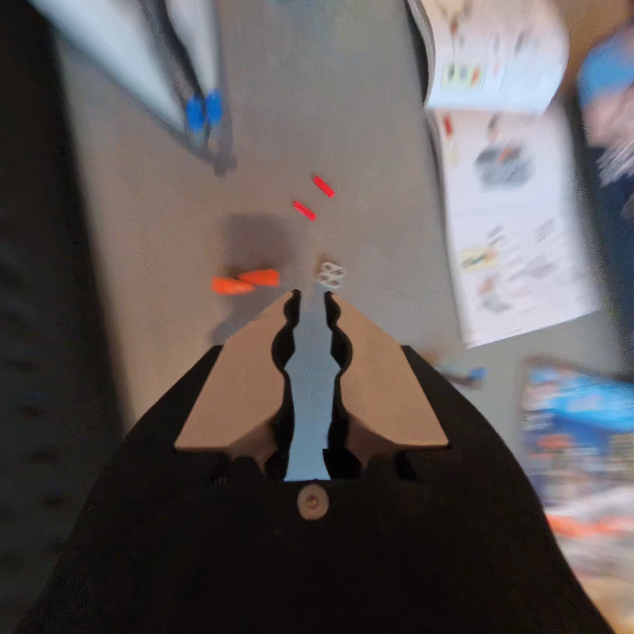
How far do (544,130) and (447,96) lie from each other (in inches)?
3.65

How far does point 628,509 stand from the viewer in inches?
8.90

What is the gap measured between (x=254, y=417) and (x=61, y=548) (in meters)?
0.144

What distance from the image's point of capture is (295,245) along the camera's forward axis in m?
0.176

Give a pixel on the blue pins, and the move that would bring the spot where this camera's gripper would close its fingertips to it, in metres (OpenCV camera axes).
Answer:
(197, 115), offset (-0.043, -0.062, -0.054)

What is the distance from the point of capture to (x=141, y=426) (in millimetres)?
68

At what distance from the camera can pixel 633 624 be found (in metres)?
0.221

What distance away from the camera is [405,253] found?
0.194 meters

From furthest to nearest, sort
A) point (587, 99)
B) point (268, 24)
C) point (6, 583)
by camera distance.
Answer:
1. point (587, 99)
2. point (268, 24)
3. point (6, 583)

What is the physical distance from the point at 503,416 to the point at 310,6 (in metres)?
0.327

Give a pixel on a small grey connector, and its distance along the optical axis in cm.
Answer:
(331, 273), 17.8 cm

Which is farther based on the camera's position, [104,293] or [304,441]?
[304,441]

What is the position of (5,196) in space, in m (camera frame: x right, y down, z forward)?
(-0.143, -0.055, 0.122)

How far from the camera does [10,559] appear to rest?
0.399 ft

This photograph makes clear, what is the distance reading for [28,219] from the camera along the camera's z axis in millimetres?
124

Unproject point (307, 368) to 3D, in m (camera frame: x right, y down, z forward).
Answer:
(-0.006, 0.034, 0.175)

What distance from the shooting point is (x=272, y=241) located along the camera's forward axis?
0.172 meters

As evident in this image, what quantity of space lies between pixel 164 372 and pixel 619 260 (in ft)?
1.162

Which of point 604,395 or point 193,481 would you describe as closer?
point 193,481
